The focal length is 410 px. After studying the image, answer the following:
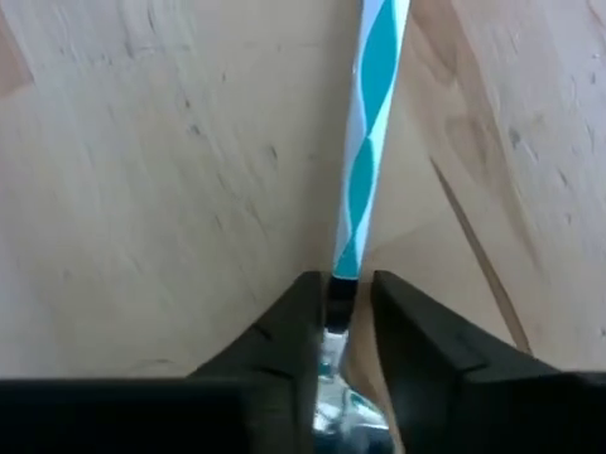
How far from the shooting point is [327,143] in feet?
0.354

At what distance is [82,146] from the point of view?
110mm

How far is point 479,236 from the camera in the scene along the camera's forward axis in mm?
108

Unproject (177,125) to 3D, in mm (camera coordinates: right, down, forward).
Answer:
(-33, -27, 109)

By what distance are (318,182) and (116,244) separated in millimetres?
56

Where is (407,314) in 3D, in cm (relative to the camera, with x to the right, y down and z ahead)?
(2.0, 1.7, 7.9)

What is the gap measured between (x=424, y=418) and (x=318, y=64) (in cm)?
8.6

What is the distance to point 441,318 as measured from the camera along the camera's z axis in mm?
76

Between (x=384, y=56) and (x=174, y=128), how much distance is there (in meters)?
0.056

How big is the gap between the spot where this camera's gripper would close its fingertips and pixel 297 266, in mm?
17

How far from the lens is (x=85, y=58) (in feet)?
0.358

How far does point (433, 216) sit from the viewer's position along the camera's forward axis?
108 millimetres

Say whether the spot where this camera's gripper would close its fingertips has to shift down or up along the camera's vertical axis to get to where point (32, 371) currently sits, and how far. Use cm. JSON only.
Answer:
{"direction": "down", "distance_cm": 2.1}

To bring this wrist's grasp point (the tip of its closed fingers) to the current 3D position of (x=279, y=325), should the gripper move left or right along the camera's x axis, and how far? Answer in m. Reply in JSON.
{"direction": "left", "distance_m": 0.018}

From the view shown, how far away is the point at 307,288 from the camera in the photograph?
94mm

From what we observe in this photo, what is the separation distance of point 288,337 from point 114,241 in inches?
2.53

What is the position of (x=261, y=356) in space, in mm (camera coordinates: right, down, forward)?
(-6, 20, 64)

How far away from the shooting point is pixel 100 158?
11.0 centimetres

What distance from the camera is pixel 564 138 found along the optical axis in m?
0.106

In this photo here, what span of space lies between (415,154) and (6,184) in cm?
10.9

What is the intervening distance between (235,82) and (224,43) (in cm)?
1.1

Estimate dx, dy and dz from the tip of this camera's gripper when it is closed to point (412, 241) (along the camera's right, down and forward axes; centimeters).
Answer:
(1.5, -1.4, 0.0)
